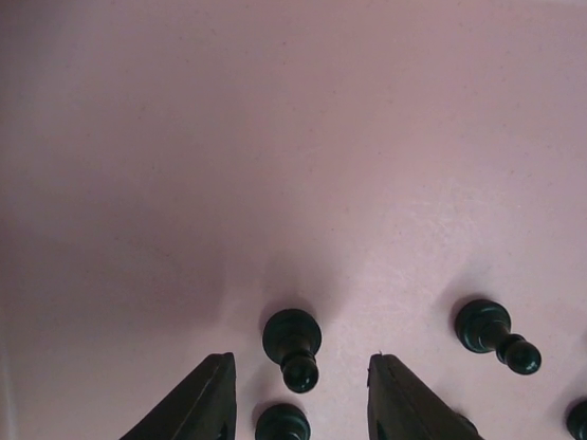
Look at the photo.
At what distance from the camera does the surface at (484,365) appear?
Maybe 12.2 cm.

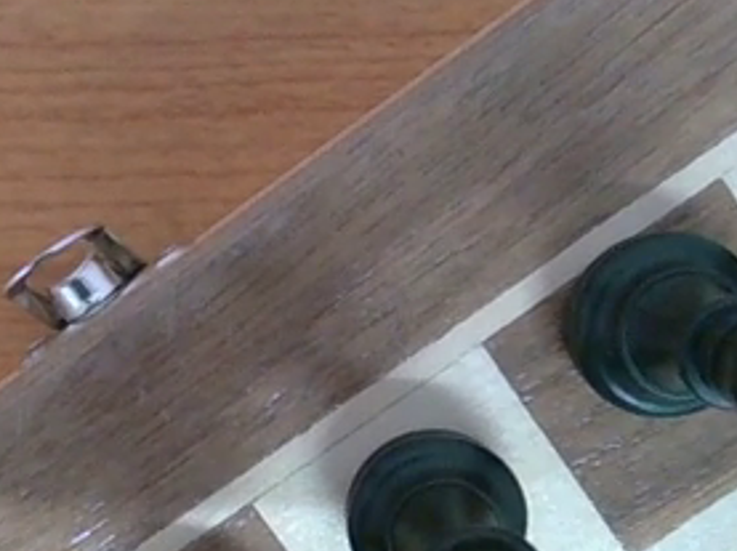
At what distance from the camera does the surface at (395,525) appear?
Maybe 10.7 cm.

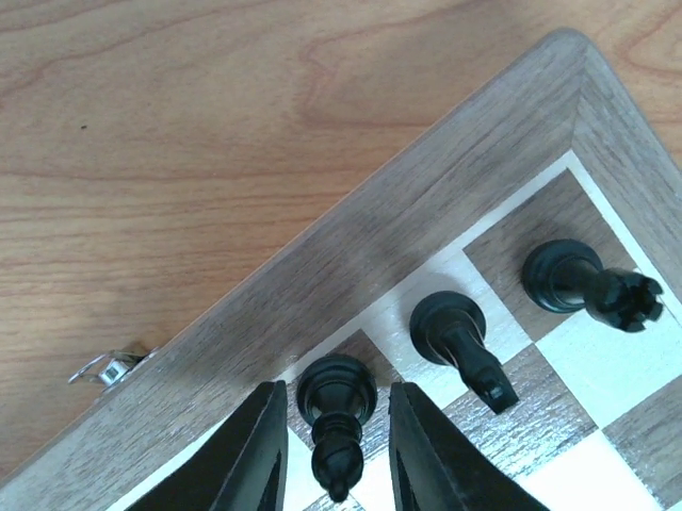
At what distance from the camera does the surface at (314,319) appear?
Maybe 10.2 cm.

